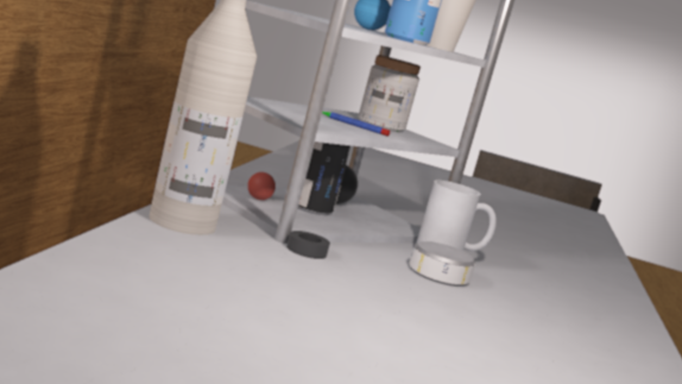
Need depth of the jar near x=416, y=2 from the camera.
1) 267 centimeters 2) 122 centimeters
2)
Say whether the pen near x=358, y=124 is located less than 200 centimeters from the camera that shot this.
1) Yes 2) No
1)
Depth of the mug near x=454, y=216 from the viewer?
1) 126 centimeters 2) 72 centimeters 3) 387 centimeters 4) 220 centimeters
1)
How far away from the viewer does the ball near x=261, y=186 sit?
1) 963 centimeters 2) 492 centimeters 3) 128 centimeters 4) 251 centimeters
3)
